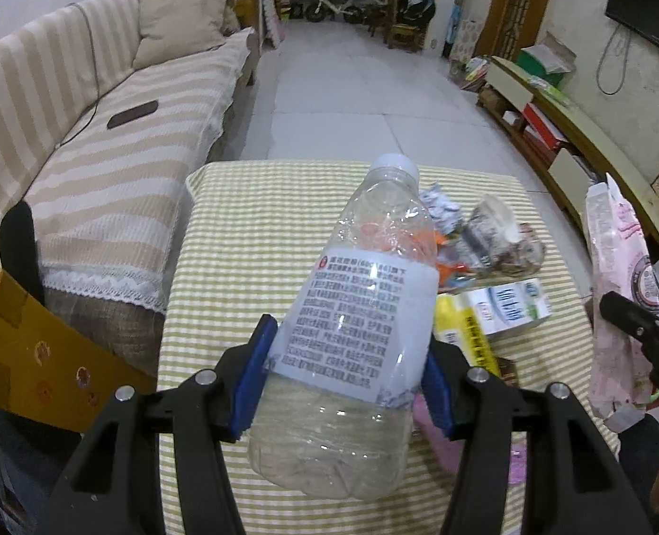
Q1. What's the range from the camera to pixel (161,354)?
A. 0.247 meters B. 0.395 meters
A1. A

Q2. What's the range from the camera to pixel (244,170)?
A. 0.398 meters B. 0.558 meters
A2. A

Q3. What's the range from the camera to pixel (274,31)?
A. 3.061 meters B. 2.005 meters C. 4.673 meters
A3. B

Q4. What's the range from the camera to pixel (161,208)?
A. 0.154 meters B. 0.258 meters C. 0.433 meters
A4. C

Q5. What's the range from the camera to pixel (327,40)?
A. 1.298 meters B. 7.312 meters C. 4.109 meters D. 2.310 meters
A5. D

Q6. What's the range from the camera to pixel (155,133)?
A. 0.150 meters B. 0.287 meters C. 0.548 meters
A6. C

